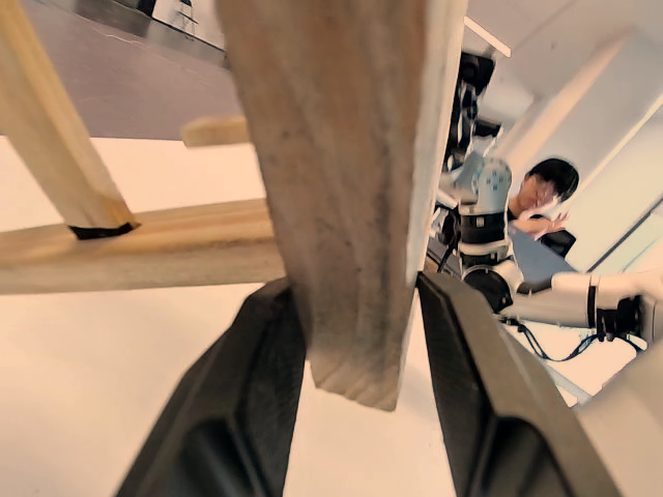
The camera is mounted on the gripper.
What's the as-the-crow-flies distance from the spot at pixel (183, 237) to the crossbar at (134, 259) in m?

0.022 m

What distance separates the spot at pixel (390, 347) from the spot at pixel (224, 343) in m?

0.048 m

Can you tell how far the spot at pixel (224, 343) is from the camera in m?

0.065 m

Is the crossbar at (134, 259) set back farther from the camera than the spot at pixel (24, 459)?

nope

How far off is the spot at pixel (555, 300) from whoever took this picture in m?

0.407 m

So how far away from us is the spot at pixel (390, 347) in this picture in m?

0.093 m

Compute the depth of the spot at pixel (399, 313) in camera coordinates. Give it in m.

0.085 m

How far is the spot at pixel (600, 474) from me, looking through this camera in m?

0.043 m

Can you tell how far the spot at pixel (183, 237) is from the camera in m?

0.102 m

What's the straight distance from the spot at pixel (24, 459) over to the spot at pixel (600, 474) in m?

0.302 m

